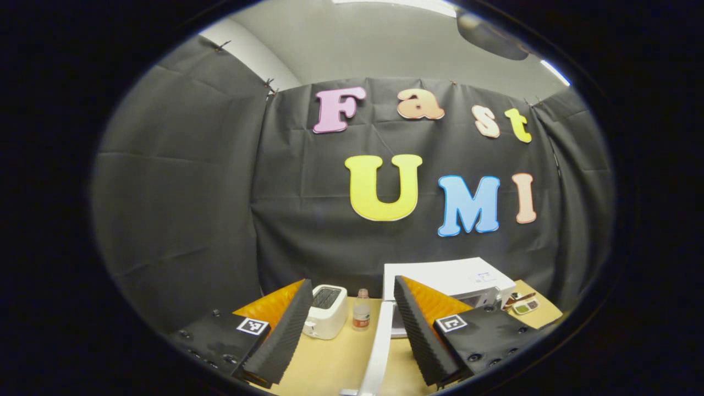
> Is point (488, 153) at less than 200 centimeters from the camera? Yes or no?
Yes.
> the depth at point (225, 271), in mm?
Around 570 millimeters.
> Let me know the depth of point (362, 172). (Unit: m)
Around 0.766 meters.
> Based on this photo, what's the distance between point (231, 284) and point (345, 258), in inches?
Around 22.2 inches.
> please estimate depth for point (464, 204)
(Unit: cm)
Around 69.7 centimeters.
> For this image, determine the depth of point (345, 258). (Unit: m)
Around 0.732 meters.
